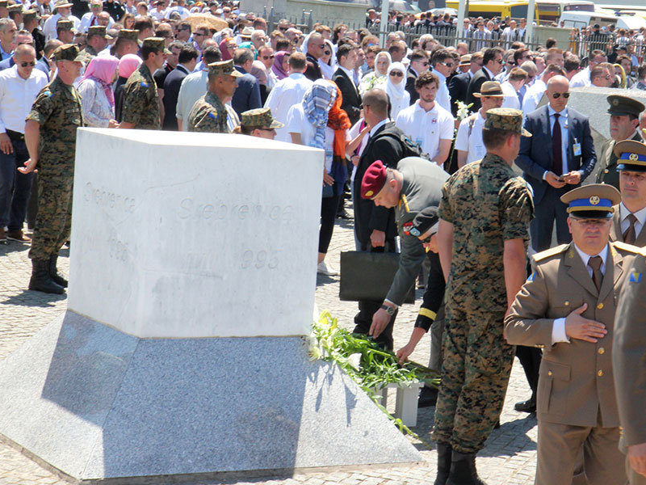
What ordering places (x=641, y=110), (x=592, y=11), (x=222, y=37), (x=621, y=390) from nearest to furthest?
(x=621, y=390), (x=641, y=110), (x=222, y=37), (x=592, y=11)

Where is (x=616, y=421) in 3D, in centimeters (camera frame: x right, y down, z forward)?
(131, 80, 425)

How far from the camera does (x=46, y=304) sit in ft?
27.5

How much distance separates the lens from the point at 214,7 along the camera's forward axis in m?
28.2

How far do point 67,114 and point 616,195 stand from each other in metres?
5.71

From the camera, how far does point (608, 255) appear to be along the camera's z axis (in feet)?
14.7

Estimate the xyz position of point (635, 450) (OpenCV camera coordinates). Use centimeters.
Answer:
(116, 77, 352)

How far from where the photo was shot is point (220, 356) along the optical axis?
522 cm

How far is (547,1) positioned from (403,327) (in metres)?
44.5

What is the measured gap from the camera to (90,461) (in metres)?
4.71

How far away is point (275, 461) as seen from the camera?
16.7 ft

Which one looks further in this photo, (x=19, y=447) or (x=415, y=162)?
(x=415, y=162)

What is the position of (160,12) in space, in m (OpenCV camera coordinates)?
(-4.38, -6.18, 25.65)

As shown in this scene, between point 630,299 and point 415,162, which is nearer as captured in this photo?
point 630,299

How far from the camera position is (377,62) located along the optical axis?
1411 centimetres

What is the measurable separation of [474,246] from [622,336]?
153 cm

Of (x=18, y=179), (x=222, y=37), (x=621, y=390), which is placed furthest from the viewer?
(x=222, y=37)

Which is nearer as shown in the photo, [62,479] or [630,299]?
[630,299]

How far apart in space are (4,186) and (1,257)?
83 centimetres

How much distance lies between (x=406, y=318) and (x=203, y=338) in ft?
12.2

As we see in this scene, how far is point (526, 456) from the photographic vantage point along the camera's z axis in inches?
222

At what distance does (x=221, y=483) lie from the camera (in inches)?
192

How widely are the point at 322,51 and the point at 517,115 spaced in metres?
8.75
